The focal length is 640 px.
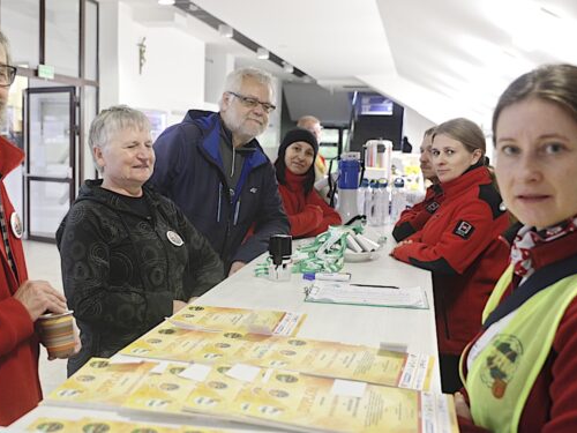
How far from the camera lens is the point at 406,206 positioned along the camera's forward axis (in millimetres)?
5203

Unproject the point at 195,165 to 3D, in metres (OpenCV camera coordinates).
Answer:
(-0.39, -0.21, 2.67)

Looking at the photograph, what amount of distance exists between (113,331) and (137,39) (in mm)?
8161

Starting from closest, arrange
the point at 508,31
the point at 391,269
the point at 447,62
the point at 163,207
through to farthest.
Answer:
1. the point at 163,207
2. the point at 391,269
3. the point at 508,31
4. the point at 447,62

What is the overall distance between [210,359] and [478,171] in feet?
5.49

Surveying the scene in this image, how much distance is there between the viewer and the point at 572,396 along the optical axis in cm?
90

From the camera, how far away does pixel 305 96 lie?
20.0 m

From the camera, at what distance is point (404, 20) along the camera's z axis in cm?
700

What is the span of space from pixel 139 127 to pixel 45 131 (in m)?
7.21

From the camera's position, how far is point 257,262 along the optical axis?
2.62 metres

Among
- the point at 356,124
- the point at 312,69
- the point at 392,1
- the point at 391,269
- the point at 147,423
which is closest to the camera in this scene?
the point at 147,423

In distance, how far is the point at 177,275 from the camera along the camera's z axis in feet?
6.83

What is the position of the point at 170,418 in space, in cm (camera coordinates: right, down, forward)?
(-20, 35, 109)

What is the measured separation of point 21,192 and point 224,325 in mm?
8071

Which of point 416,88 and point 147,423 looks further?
point 416,88

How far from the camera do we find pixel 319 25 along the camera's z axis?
902cm

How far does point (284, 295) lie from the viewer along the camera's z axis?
6.80 feet

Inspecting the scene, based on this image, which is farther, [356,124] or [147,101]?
[356,124]

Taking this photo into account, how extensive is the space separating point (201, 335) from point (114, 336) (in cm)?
49

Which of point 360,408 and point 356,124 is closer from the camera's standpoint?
point 360,408

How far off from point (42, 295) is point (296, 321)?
25.9 inches

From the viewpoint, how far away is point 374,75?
49.3ft

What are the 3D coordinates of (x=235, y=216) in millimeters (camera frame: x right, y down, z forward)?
(-231, 0, 2805)
